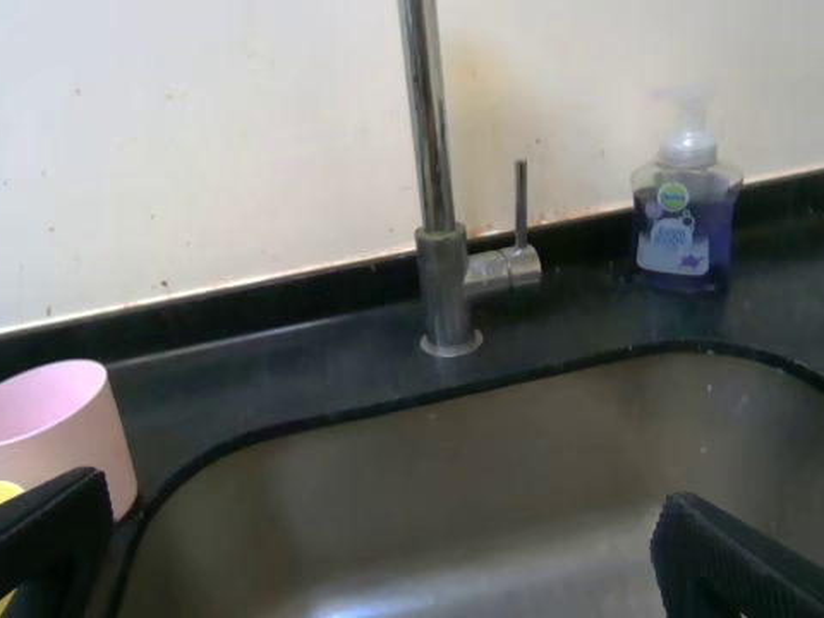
To line up with the soap bottle @ (687,217), the gripper must shift right.
Measured sideways from the fingers, the position of the faucet @ (426,172) is 0.007 m to the right.
The fingertips would draw level with the faucet @ (426,172) after a forward move of 0.227 m.
The fingertips would draw level with the soap bottle @ (687,217) after a forward move of 0.251 m.
